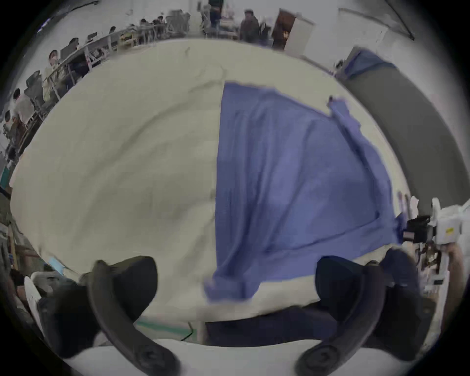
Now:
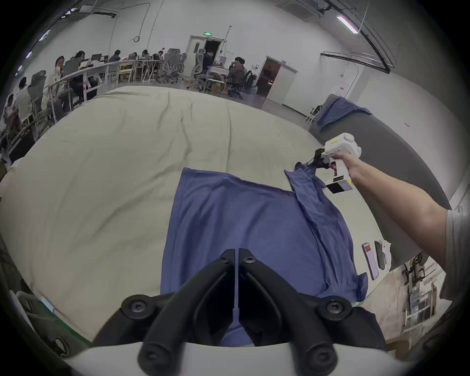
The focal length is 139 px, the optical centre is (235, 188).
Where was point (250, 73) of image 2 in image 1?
[263, 24]
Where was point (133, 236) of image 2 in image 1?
[175, 140]
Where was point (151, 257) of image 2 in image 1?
[200, 159]
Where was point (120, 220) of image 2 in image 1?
[156, 129]
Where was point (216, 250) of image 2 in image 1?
[278, 151]
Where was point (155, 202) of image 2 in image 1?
[200, 109]
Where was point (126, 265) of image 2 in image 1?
[166, 174]
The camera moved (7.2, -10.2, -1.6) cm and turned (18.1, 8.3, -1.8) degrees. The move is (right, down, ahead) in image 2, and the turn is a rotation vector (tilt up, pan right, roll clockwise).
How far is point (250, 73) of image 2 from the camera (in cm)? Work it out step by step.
In image 1: (263, 24)
Lens distortion: too large to triangulate
Depth ≈ 319.2 cm
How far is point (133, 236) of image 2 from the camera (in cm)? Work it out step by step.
In image 1: (175, 140)
Lens distortion: too large to triangulate
Depth ≈ 20.0 cm
